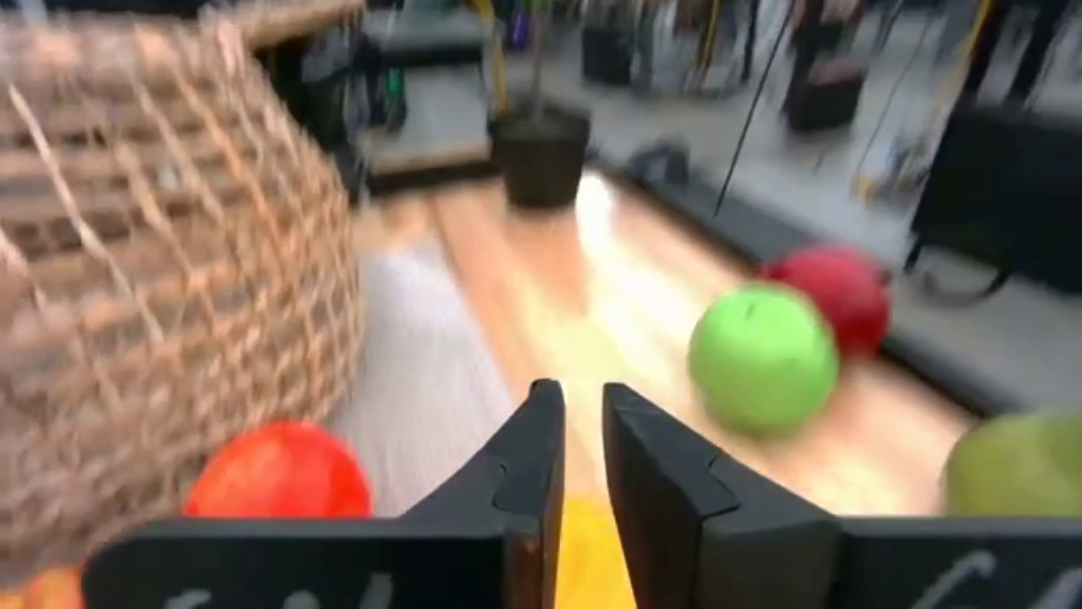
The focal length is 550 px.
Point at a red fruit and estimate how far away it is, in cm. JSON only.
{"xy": [830, 291], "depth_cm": 33.7}
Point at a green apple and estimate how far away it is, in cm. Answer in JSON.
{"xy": [766, 357], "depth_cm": 29.0}
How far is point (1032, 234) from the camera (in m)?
2.00
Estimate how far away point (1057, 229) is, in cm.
193.5
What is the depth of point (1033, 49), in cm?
240.3
